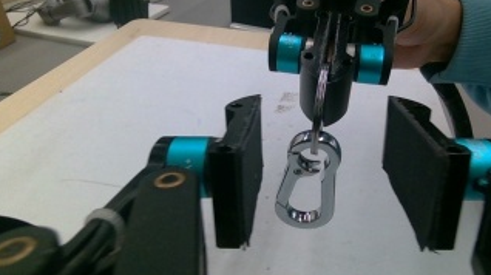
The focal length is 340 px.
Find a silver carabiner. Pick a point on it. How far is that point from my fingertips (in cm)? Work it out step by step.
Where the fingertips would meet: pixel (322, 125), depth: about 11.2 cm
Silver carabiner: pixel (304, 166), depth: about 12.6 cm
Ahead = object depth - fingertip depth = 12.6 - 11.2 = 1.4 cm
Right of the fingertips: about -0.5 cm
Down from the fingertips: about 1.6 cm
Total distance = sqrt(ahead^2 + right^2 + down^2) = sqrt(1.4^2 + (-0.5)^2 + 1.6^2) = 2.2 cm
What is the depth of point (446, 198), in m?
0.070
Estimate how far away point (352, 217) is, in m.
0.304
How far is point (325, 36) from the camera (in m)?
0.134
